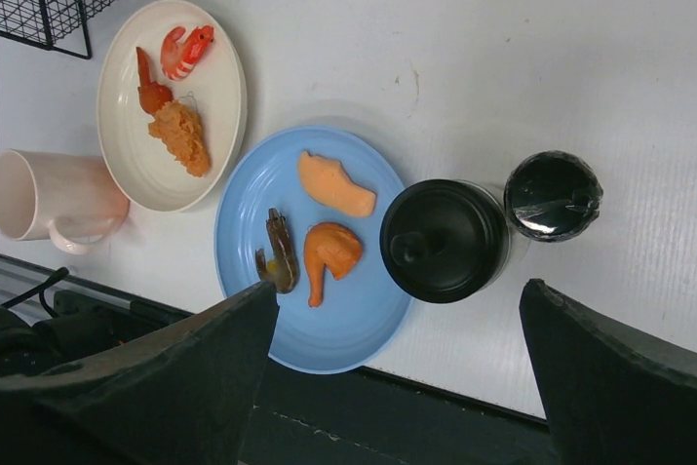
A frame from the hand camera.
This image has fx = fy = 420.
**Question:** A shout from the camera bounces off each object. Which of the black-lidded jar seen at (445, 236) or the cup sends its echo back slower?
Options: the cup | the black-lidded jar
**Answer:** the cup

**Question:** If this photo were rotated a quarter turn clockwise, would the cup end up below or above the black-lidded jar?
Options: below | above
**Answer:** above

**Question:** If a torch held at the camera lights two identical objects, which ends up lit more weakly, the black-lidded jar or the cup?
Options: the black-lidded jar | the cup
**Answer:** the cup

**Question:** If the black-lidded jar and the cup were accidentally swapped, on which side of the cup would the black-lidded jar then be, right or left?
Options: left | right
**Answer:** left

